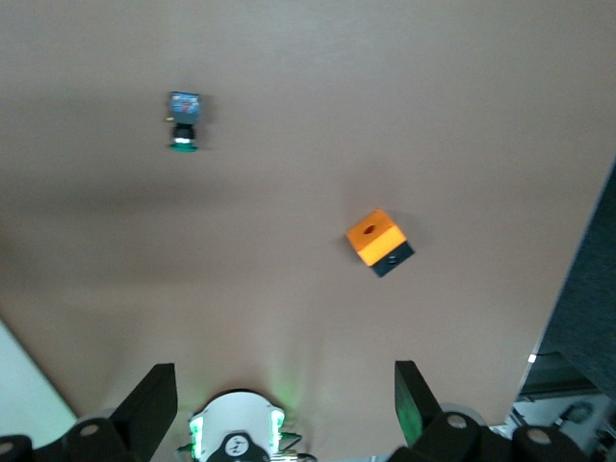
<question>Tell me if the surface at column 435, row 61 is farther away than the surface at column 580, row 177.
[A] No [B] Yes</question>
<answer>[A]</answer>
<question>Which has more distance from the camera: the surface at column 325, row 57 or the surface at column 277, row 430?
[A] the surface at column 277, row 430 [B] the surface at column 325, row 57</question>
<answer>[A]</answer>
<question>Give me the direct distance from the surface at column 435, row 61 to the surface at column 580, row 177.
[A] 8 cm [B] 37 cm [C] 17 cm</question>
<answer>[B]</answer>
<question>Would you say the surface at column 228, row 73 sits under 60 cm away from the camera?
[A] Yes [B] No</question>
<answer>[A]</answer>
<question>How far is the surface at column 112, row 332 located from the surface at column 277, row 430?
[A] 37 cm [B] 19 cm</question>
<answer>[A]</answer>
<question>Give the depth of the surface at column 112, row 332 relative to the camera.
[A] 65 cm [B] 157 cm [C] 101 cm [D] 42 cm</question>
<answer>[A]</answer>
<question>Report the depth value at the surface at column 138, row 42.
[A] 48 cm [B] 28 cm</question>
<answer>[A]</answer>
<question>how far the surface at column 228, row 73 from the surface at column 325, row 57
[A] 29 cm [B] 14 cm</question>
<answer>[B]</answer>
